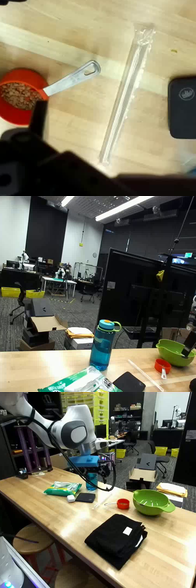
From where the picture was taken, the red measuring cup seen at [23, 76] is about 35.7 cm away.
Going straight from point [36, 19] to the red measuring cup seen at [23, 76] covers 7.4 cm.
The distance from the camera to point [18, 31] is 34.2 cm.
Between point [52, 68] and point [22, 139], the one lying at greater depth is point [52, 68].
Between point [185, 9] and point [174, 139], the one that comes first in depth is point [185, 9].
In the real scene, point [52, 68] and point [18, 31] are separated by 6.5 cm, point to point.
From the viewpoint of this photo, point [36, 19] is 33.2 cm away.
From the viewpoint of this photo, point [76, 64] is 36.7 cm away.
